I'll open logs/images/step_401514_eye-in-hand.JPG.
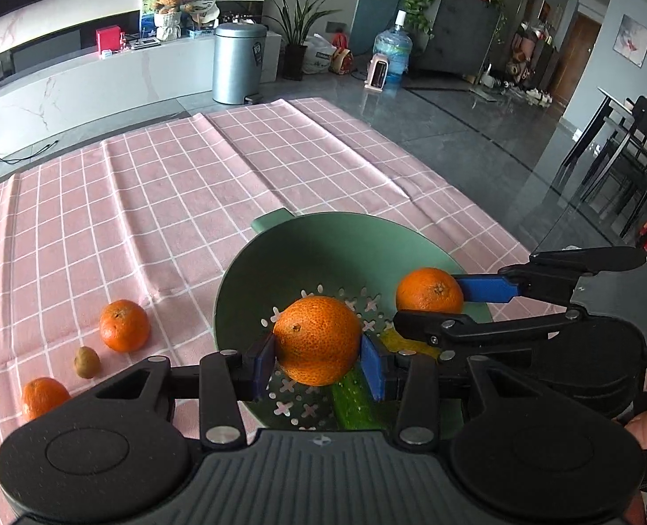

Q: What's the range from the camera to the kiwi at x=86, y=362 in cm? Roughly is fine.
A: 20
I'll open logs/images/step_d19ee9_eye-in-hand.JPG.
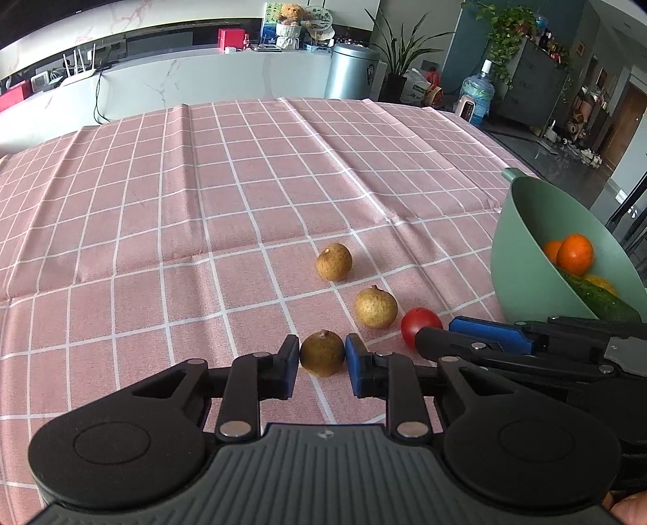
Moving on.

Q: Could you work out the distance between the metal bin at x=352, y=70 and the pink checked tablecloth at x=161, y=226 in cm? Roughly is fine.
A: 148
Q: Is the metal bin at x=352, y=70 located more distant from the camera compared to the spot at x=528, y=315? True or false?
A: True.
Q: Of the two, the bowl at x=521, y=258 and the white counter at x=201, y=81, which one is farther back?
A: white counter
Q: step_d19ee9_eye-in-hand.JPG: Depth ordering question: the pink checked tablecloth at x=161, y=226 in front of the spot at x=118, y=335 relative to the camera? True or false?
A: False.
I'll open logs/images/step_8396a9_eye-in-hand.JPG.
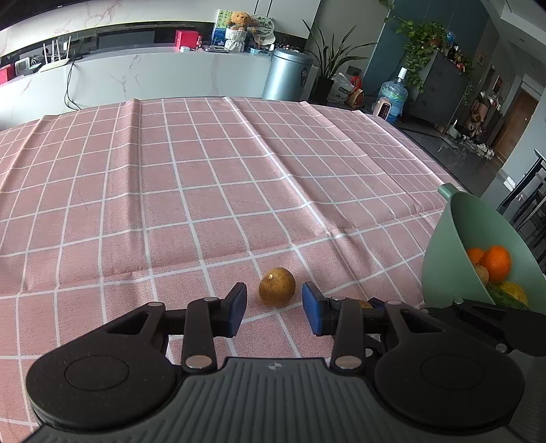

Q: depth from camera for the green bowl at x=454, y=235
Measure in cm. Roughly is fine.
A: 15
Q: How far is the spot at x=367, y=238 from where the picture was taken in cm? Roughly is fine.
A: 25
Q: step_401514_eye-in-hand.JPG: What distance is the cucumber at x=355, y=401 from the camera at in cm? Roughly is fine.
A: 16
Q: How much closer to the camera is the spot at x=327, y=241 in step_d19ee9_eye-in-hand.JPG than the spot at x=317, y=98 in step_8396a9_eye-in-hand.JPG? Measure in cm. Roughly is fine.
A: 160
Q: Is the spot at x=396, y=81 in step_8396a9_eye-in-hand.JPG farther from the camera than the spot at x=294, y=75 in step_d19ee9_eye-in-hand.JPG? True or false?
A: True.
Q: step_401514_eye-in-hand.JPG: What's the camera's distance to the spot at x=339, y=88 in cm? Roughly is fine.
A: 185
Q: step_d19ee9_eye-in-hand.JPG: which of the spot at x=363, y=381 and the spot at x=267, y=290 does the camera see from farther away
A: spot at x=267, y=290
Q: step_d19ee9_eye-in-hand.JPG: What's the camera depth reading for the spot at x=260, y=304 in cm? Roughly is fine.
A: 19
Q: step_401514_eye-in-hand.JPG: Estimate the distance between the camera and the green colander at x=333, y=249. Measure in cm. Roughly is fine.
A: 28
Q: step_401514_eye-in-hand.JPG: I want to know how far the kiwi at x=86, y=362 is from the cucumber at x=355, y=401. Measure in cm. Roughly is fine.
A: 20
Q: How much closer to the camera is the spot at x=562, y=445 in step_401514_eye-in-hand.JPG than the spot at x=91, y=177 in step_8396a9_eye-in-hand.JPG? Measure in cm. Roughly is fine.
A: 16
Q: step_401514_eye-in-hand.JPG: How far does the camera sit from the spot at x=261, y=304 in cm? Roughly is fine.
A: 25
